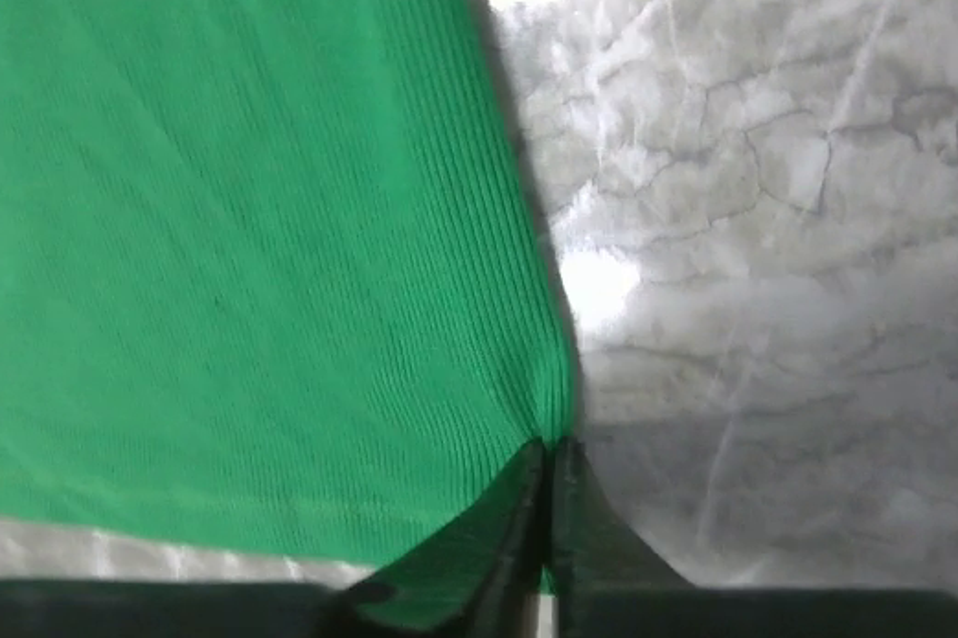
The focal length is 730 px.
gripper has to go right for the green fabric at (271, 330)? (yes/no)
No

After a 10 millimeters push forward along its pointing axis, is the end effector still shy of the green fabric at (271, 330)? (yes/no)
Yes

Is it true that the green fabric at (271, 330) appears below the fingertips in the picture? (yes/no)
No

